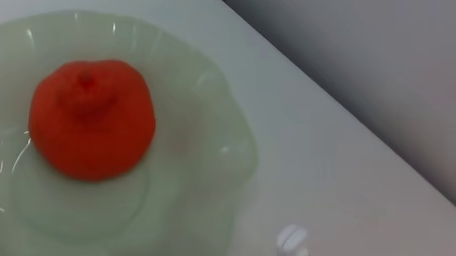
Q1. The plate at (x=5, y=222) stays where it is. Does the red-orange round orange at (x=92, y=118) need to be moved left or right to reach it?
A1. left

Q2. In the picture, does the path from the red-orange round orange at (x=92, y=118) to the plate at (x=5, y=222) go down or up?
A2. down

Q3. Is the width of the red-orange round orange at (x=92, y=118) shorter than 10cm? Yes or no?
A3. yes

